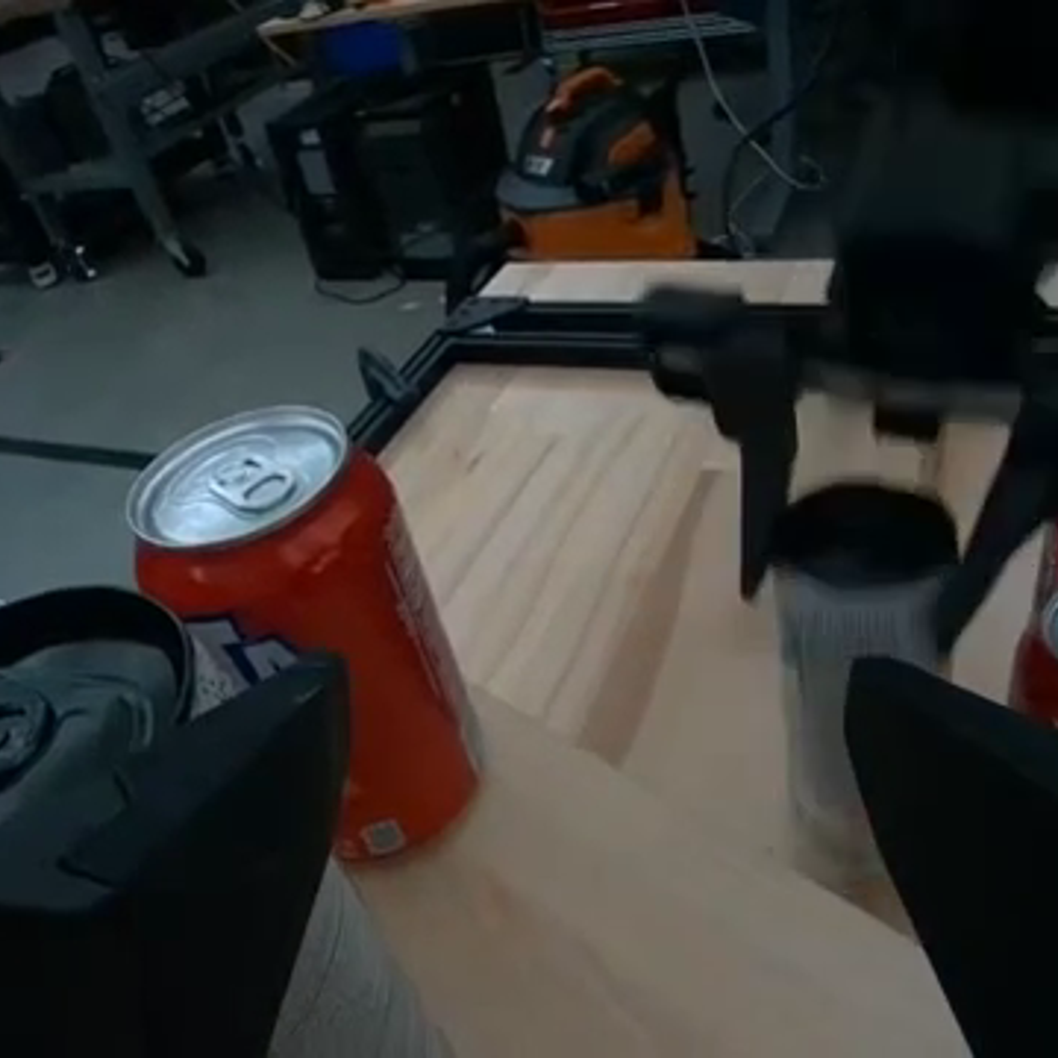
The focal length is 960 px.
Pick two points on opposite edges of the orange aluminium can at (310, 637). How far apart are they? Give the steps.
True span ≈ 12.8 cm
Edge pixels: (214, 423), (405, 847)
Apparent span = sqrt((405 - 214)^2 + (847 - 423)^2) = 465 px
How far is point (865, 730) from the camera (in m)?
0.103
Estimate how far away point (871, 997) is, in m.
0.222
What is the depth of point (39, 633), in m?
0.133
